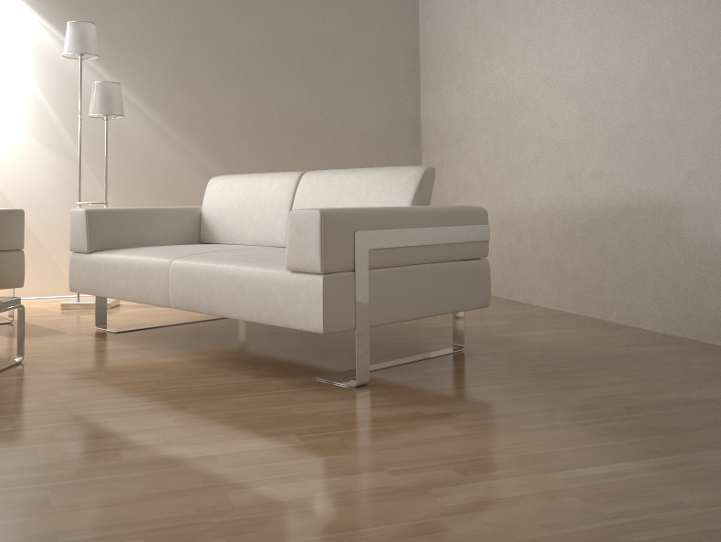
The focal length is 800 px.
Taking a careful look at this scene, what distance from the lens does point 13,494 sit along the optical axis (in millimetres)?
1746

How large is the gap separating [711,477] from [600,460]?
0.23 metres

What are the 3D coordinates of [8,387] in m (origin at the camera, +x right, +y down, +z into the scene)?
(-1.16, 0.38, 2.69)

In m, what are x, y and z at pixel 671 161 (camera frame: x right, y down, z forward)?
(1.37, -0.48, 3.53)

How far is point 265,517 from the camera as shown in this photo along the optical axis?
1.62 m

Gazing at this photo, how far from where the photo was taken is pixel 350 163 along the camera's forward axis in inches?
226

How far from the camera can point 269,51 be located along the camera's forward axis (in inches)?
215

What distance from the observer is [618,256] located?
3924 mm

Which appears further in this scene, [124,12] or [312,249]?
[124,12]

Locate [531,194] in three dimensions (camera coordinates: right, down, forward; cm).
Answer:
(98, -44, 459)

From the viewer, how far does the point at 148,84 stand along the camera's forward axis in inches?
205

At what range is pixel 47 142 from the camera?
5.02 meters

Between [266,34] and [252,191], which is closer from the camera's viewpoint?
[252,191]

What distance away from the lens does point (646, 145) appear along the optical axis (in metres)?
3.67

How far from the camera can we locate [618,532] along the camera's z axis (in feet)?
5.10

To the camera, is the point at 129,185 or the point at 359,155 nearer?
the point at 129,185

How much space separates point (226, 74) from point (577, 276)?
8.91ft

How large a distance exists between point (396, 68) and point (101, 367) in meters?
3.59

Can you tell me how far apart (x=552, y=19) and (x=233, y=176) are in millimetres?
1946

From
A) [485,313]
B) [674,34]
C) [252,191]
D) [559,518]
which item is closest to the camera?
[559,518]

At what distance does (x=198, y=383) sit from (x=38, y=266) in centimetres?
280

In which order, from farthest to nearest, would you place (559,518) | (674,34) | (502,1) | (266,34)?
(266,34) → (502,1) → (674,34) → (559,518)

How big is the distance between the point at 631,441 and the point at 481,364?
0.96 meters
